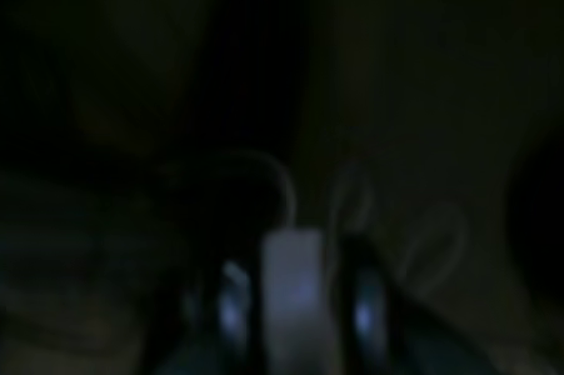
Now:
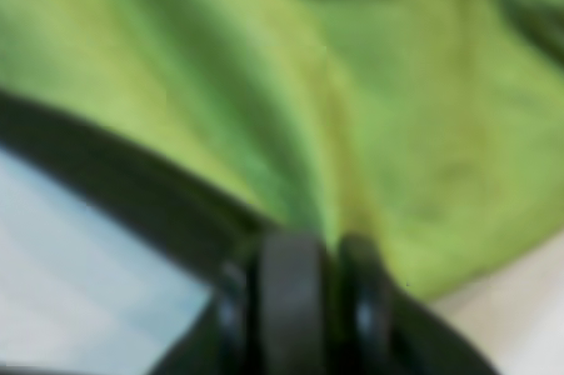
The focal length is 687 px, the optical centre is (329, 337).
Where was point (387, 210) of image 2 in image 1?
out of view
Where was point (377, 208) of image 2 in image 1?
out of view
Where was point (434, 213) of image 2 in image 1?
out of view
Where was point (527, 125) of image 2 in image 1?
out of view
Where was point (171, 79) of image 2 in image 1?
out of view
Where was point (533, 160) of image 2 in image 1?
out of view
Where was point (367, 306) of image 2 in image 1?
on the gripper
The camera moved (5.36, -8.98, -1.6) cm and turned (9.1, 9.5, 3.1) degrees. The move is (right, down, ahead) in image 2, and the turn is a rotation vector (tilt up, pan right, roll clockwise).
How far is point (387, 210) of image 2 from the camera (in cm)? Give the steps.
Same point in image 1: out of view, so can't triangulate
Depth by eye ~ 13.5 cm
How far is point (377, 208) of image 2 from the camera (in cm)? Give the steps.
Same point in image 1: out of view, so can't triangulate
Depth by eye ~ 13.4 cm
